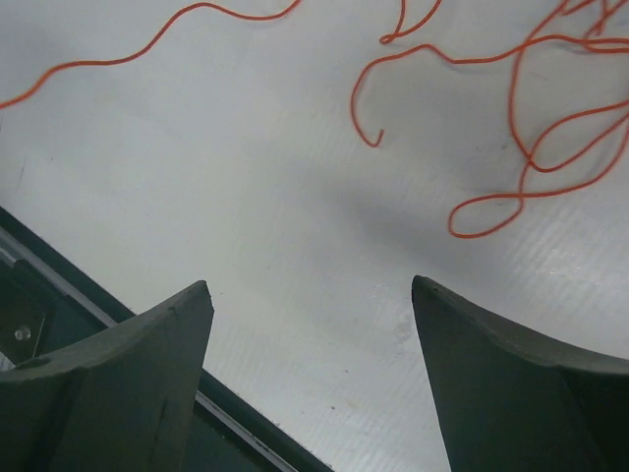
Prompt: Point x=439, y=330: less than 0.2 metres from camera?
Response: yes

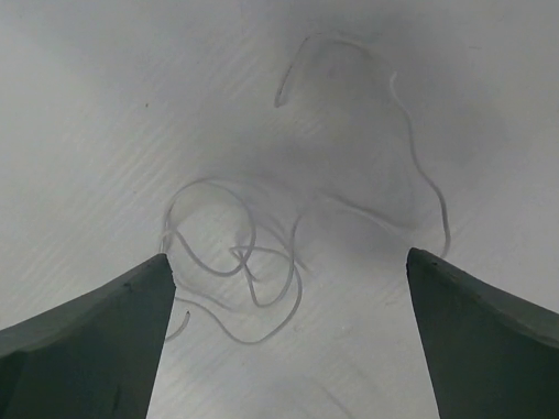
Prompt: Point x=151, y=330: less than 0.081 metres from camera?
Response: no

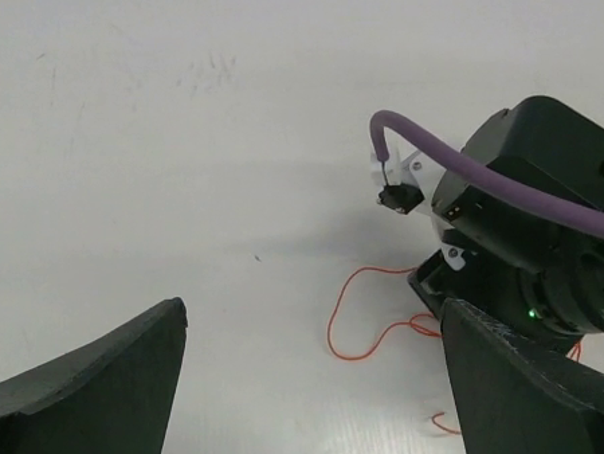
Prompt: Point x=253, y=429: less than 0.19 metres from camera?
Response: no

